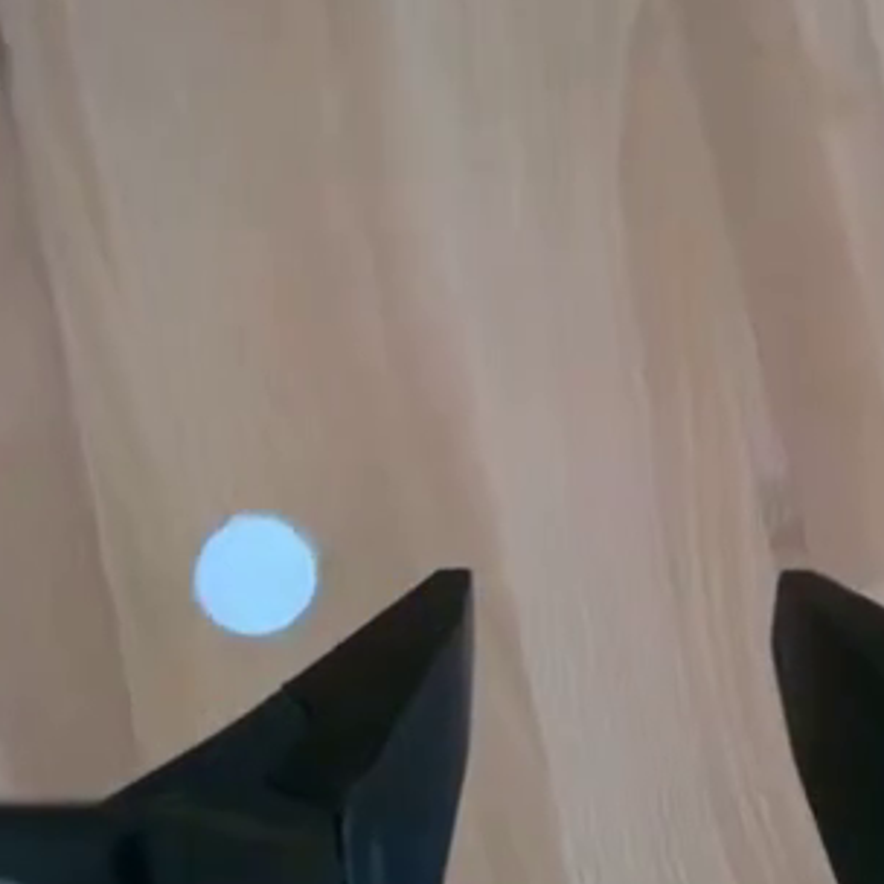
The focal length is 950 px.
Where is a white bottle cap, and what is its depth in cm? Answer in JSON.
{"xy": [257, 574], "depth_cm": 21.0}
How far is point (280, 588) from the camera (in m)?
0.211
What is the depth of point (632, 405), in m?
0.298
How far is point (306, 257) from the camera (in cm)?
28.0
